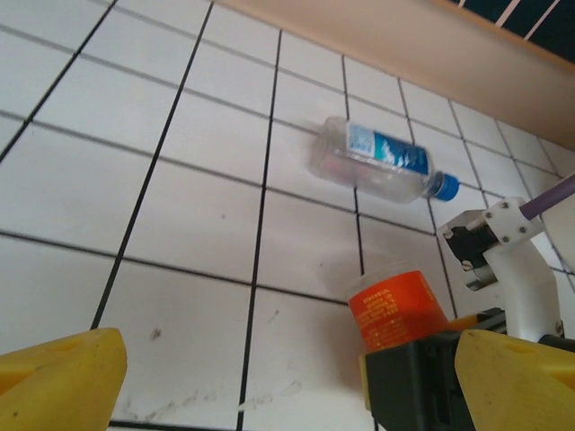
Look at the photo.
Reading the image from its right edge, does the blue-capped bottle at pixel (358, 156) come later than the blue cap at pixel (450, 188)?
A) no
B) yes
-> B
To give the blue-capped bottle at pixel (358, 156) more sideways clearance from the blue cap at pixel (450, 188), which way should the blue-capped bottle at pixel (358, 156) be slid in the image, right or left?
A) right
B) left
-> B
